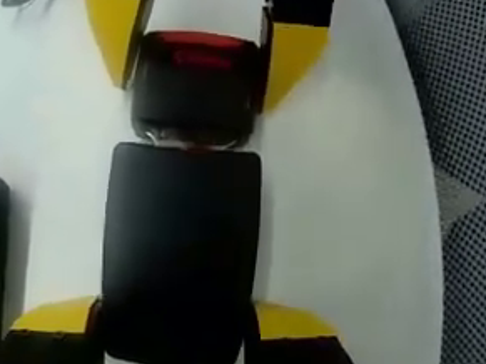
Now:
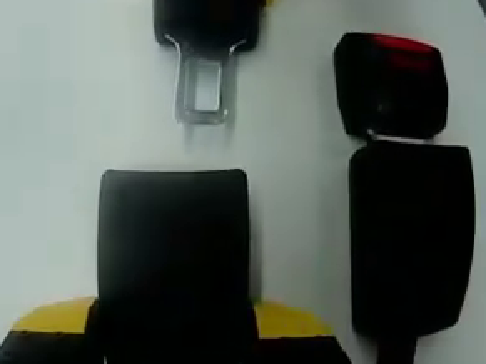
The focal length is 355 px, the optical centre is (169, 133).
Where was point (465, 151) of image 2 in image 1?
[244, 161]
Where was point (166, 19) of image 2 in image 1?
moved
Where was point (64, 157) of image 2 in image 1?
out of view
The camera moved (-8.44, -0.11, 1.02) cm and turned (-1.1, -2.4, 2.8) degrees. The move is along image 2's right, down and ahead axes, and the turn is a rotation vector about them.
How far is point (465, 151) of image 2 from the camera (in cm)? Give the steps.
Match in image 1: (244, 161)
Lens distortion: too large to triangulate
Estimated depth ~ 10.1 cm
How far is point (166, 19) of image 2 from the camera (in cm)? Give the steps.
Match in image 1: it moved, so can't triangulate
Estimated depth ~ 15.1 cm
